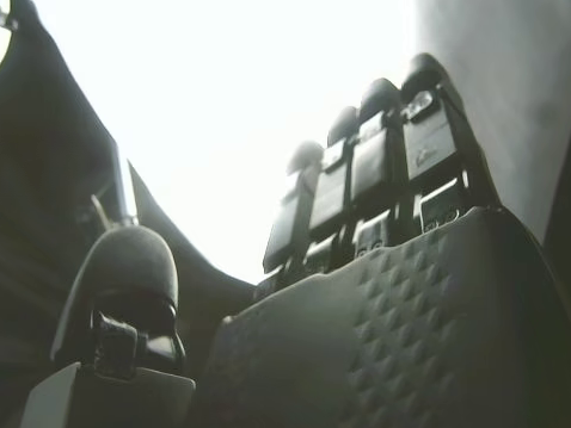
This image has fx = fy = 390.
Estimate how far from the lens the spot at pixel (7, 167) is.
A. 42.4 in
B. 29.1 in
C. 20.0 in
B.
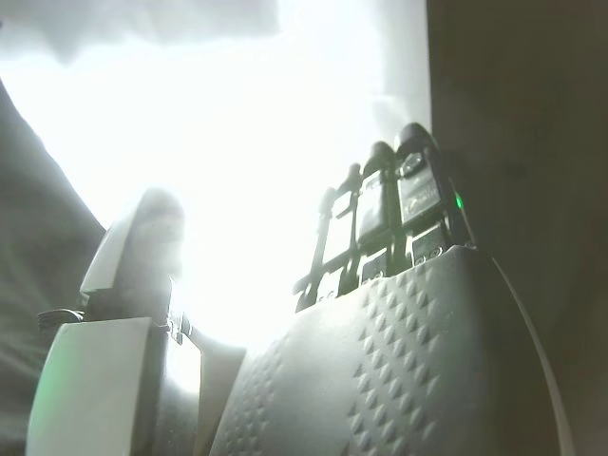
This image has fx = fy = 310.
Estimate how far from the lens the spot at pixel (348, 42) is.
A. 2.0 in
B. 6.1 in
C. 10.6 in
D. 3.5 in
C.
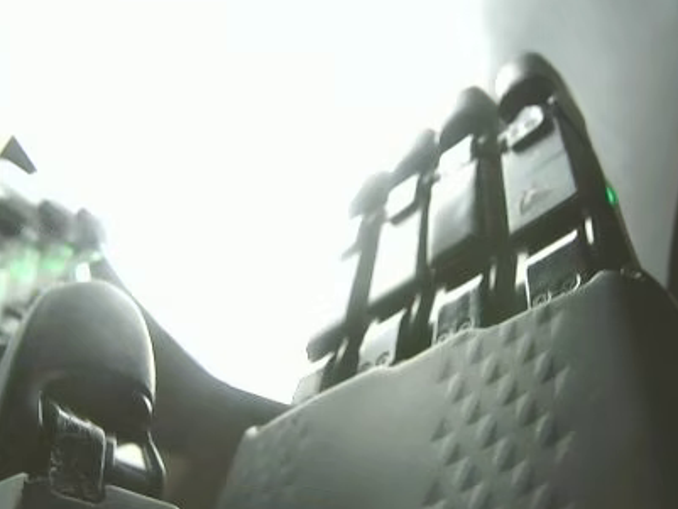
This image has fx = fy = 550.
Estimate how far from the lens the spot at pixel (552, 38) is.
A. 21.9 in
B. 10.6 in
B.
